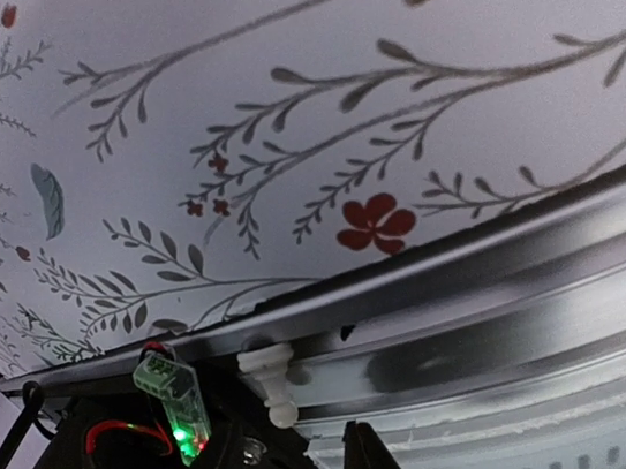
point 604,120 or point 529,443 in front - point 604,120
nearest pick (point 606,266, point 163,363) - point 606,266
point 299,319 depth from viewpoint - 96 mm
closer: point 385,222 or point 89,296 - point 385,222
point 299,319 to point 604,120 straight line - 79 mm
